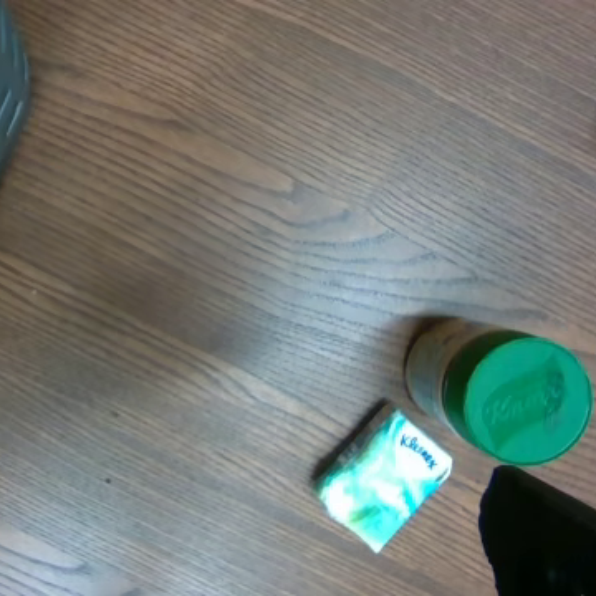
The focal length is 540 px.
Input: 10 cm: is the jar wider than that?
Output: Nope
